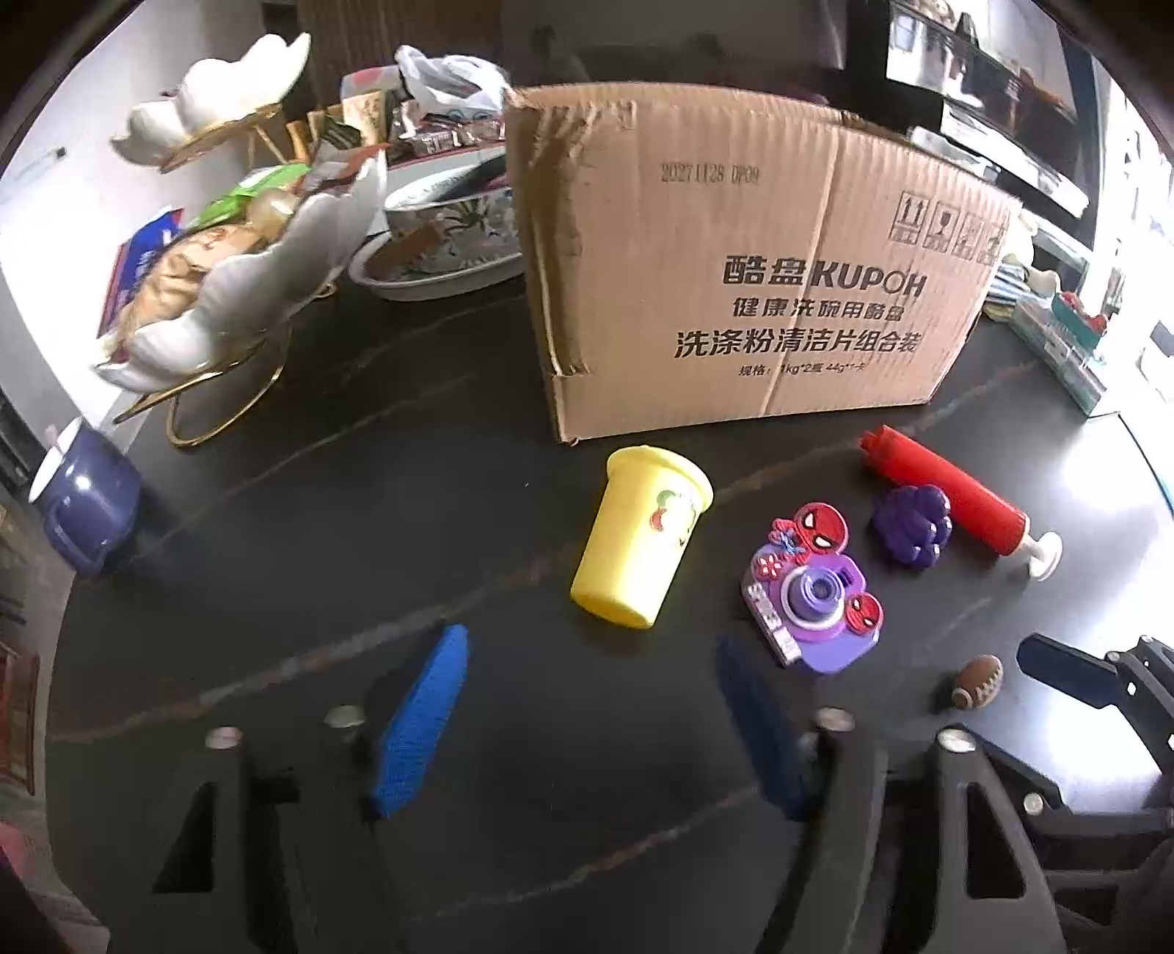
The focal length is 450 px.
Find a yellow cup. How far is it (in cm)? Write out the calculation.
Pixel: (640, 536)
Edge pixels: (601, 618), (672, 452)
Span in the image = √((672 − 601)² + (618 − 452)²) = 181 px
Actual span ≈ 6.3 cm
Depth = focal length × actual span ÷ span in the image = 450 × 6.3 ÷ 181 = 15.7 cm
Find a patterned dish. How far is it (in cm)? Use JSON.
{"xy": [441, 235], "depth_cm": 28.4}
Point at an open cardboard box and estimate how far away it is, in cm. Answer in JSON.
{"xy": [734, 287], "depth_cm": 14.7}
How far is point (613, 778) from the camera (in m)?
0.134
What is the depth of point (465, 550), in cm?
18.7
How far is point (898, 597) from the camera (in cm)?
16.1
